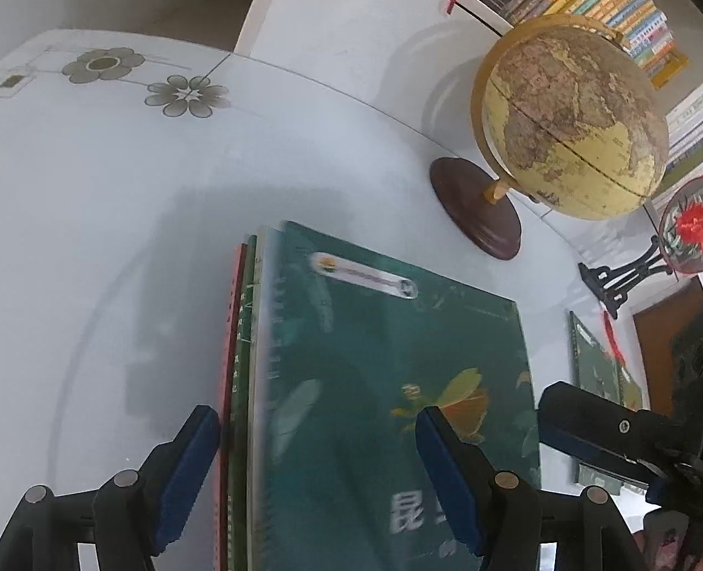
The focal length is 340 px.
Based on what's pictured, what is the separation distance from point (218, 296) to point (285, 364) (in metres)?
0.075

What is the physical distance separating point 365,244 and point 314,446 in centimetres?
16.4

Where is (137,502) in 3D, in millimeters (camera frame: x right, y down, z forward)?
(-49, 50, 55)

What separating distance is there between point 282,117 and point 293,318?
227 mm

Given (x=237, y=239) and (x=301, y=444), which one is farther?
(x=237, y=239)

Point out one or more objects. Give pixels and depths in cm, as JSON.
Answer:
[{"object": "white table", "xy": [43, 230], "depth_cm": 13.3}, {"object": "yellow globe", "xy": [572, 120], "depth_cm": 18.8}]

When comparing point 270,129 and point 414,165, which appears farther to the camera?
point 414,165

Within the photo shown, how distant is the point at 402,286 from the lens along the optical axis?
6.60 inches

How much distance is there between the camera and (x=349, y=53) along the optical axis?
315 mm

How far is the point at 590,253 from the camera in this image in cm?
54.2

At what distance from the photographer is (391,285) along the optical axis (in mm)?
164

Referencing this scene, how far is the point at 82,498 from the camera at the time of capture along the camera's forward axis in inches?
2.00

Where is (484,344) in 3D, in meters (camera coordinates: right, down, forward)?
(0.077, 0.032, 0.183)

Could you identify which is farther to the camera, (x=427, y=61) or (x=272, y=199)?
(x=427, y=61)

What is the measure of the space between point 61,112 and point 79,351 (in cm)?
21.0

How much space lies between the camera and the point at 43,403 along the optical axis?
10.0cm

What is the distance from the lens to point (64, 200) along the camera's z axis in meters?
0.147

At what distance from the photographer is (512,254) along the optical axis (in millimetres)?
352
